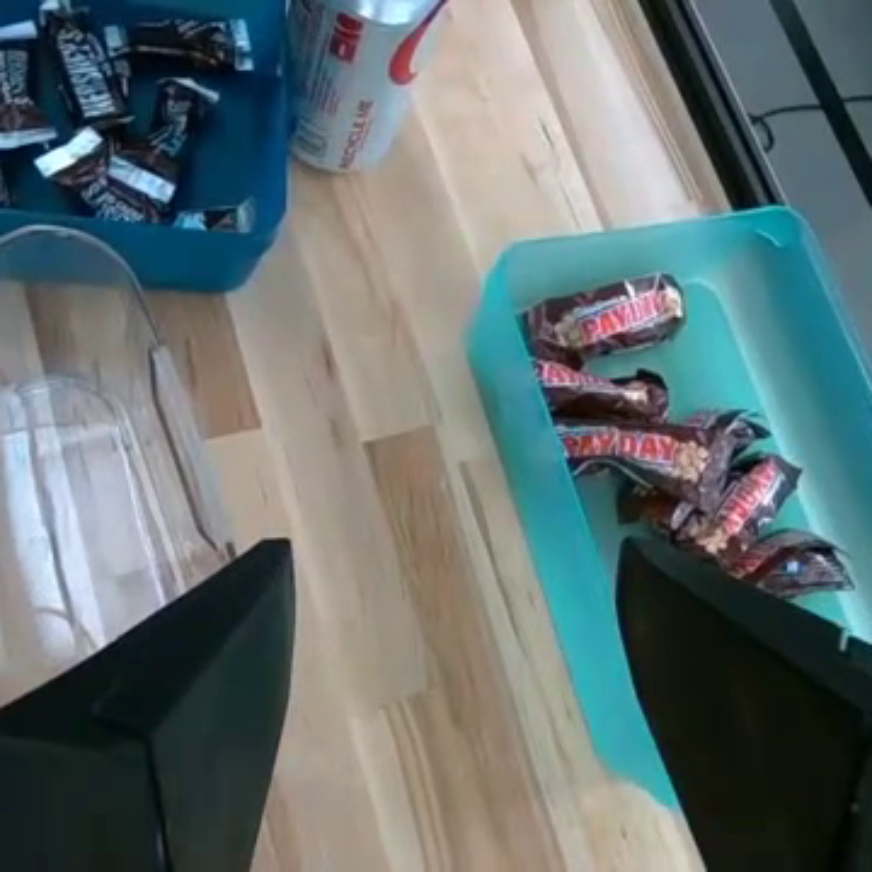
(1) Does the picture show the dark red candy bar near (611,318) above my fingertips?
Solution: Yes.
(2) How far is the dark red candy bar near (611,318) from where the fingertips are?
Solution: 31.7cm.
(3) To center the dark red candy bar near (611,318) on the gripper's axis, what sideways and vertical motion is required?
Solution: 10.0cm right, then 2.9cm down.
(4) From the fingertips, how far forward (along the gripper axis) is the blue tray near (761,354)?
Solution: 33.4cm.
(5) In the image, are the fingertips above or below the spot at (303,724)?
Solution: Above.
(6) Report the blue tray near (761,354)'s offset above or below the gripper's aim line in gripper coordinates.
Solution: 5.7cm down.
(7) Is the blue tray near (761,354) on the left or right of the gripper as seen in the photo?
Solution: Right.
